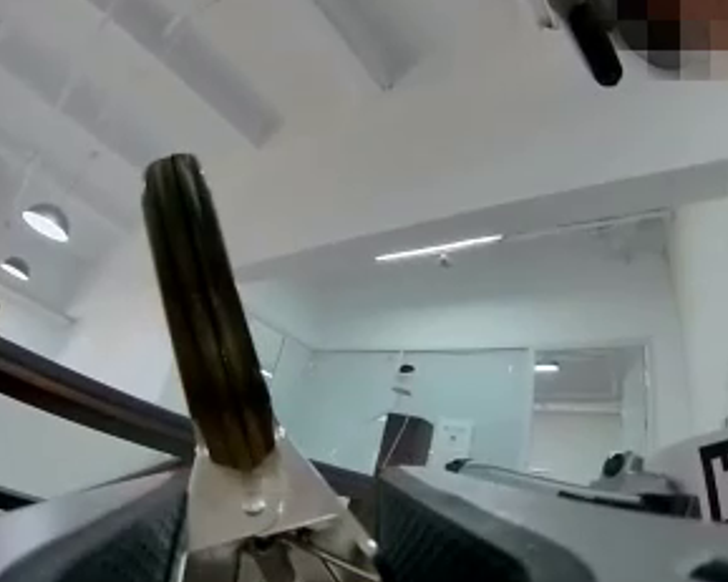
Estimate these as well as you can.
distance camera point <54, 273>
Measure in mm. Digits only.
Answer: 5627
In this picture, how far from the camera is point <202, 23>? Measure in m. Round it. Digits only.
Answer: 2.53
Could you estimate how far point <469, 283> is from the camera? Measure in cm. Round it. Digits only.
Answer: 392
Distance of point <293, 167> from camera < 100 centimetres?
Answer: no
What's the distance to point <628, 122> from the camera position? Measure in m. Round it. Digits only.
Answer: 1.43
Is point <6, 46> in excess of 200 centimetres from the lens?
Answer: yes
